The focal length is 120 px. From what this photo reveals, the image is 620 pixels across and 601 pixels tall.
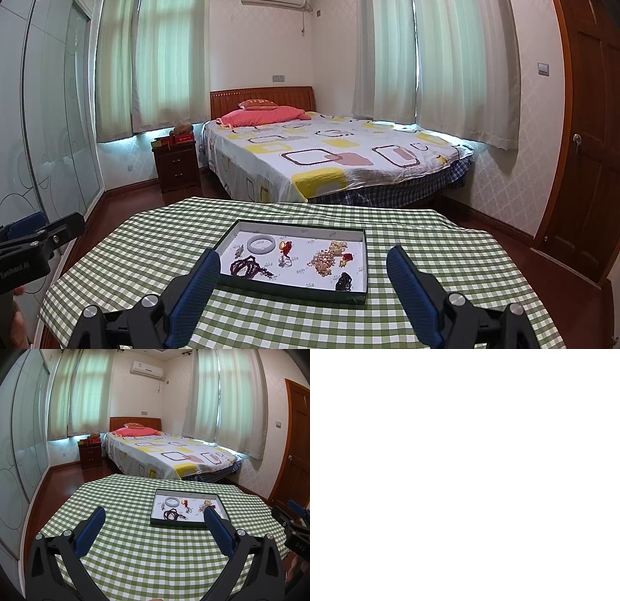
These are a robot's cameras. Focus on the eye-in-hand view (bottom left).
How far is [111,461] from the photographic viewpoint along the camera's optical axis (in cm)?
243.0

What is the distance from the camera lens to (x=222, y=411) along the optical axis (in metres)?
1.544

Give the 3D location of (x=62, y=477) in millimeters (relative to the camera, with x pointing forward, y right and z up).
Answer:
(1643, -1626, -64)

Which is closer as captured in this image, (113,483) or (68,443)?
(113,483)

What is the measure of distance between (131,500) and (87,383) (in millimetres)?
2527

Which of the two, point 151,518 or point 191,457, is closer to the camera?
point 151,518

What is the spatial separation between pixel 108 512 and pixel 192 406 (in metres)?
2.370

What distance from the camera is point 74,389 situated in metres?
1.446

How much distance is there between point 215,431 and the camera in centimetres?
182.8

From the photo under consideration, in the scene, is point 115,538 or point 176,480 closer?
point 115,538

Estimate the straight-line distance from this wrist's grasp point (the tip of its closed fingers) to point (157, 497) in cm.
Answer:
46.5

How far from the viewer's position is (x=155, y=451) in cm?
113.3

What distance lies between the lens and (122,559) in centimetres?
27.8

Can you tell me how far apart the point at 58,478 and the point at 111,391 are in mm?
1974

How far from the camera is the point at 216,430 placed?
1.815 meters

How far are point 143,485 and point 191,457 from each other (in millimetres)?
580

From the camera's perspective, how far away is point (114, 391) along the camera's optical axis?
208.2cm

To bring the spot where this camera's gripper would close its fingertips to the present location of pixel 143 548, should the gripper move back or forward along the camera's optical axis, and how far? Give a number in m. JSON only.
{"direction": "forward", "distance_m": 0.194}

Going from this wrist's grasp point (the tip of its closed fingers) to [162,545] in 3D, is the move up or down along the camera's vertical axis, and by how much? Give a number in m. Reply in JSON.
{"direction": "down", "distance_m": 0.199}

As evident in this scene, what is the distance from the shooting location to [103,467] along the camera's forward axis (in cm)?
214.0

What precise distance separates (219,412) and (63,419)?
284.5cm

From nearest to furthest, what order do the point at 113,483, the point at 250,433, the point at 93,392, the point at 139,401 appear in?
the point at 113,483 → the point at 250,433 → the point at 93,392 → the point at 139,401

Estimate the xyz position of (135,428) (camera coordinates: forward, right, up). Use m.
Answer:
(2.296, -0.392, 0.921)

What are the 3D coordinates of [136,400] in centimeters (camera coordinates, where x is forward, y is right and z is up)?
(247.8, -44.7, 177.2)

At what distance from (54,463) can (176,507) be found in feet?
8.740

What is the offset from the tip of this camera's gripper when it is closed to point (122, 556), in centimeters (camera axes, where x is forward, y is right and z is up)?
(15.6, -9.9, -21.4)

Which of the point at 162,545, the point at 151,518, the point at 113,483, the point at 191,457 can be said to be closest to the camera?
the point at 162,545
